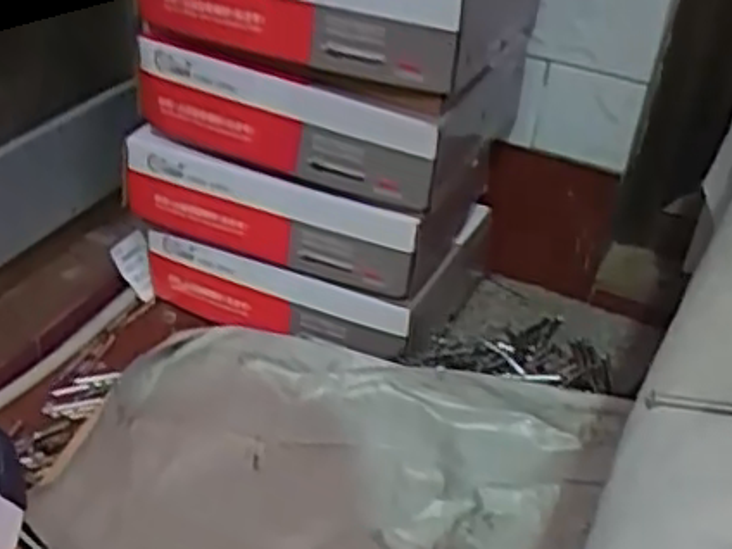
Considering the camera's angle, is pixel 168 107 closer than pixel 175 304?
Yes

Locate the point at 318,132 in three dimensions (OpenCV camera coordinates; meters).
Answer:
(-0.052, -0.155, 1.046)

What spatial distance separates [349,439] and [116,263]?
49.4 cm

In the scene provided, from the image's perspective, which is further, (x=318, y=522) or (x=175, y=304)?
(x=175, y=304)

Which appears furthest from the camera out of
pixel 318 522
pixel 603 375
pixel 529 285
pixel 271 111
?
pixel 529 285

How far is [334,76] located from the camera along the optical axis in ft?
3.276

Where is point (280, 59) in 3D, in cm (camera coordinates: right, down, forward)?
(-8.9, -22.5, 100.8)

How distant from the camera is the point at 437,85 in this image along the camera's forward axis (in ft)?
3.130

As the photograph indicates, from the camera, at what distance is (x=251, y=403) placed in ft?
3.388

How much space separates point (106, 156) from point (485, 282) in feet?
1.786

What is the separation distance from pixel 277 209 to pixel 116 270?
0.320 metres

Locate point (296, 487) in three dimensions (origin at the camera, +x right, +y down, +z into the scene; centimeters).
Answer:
(-7.1, 21.5, 97.2)

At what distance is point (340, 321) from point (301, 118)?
11.02 inches

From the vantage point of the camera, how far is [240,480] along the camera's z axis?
0.985 metres

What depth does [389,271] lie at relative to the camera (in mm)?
1123

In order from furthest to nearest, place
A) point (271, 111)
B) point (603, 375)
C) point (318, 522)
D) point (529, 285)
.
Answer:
point (529, 285) > point (603, 375) > point (271, 111) > point (318, 522)

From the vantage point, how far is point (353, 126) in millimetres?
1022

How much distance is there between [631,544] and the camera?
0.511m

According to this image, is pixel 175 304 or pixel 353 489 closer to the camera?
pixel 353 489

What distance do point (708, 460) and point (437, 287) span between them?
739 mm

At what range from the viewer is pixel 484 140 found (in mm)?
1233

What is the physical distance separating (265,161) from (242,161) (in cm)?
3.1

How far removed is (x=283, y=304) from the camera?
121.8cm
